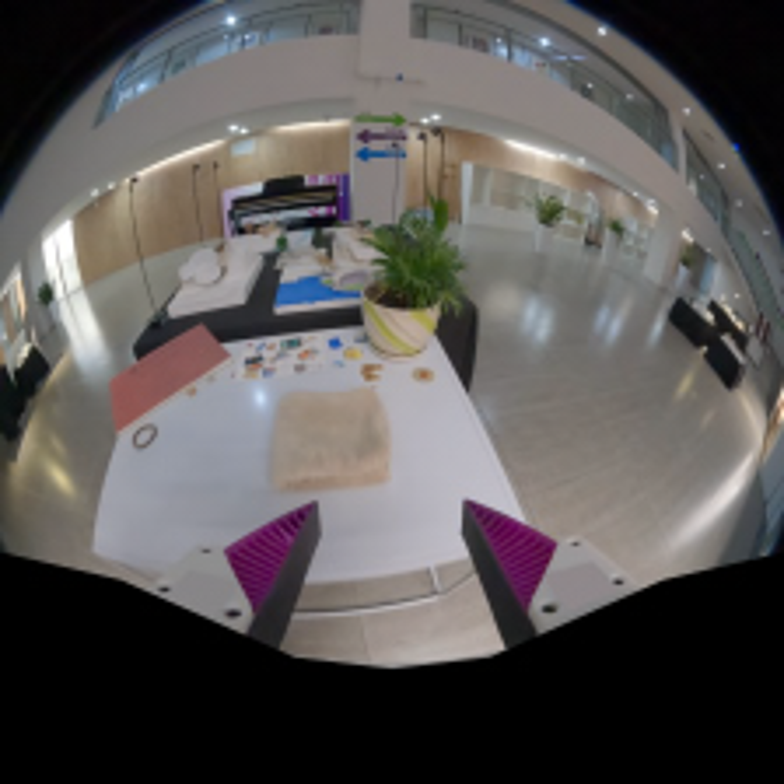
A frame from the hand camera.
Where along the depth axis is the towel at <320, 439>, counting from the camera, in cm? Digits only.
51.4
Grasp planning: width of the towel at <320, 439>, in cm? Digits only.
19.9
